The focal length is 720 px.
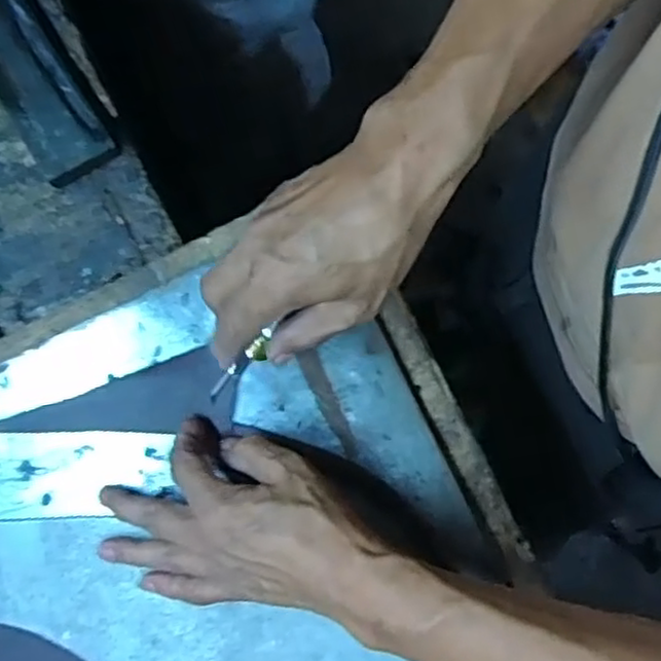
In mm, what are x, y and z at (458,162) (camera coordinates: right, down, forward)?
(58, -75, 329)

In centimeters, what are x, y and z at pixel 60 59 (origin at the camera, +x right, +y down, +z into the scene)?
(-18.6, -18.6, 50.9)

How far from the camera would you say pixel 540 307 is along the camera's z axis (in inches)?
20.31

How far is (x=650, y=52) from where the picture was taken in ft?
1.122

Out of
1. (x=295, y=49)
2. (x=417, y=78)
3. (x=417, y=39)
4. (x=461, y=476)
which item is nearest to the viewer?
(x=417, y=78)

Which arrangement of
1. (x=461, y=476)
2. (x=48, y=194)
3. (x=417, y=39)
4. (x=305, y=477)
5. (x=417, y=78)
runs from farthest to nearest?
(x=417, y=39) > (x=48, y=194) > (x=461, y=476) > (x=305, y=477) > (x=417, y=78)

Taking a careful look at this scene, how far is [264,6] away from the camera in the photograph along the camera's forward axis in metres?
1.079

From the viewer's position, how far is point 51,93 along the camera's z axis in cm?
50.2

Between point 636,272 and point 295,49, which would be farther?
point 295,49

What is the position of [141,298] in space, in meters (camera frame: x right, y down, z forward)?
(-0.116, -0.019, 0.445)

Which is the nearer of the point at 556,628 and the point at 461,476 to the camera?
the point at 556,628

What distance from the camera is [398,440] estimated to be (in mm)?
428

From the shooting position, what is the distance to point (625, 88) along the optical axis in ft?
1.176

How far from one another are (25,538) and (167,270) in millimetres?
184

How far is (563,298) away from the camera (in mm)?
467

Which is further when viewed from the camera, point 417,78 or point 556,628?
point 417,78

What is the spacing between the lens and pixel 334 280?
0.337m

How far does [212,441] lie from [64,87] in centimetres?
26.4

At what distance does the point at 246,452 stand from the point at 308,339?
7.6 centimetres

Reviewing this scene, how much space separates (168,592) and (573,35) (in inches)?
14.19

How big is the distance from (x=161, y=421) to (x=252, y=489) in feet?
0.317

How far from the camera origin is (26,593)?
16.82 inches

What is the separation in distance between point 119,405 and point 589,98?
339 millimetres
